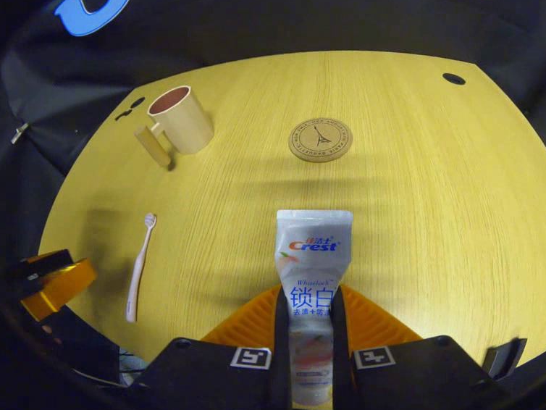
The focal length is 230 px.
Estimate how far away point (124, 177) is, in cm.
34.9
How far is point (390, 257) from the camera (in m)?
0.23
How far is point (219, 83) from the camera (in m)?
0.48
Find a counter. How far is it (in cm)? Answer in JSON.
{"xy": [459, 210], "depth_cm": 24.4}
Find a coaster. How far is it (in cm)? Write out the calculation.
Pixel: (320, 140)
Opposite edges: (290, 140), (352, 140)
Size in the image = 352 − 290 = 62 px
True size ≈ 9.1 cm
Distance = focal length × true size / size in the image = 230 × 9.1 / 62 = 33.8 cm
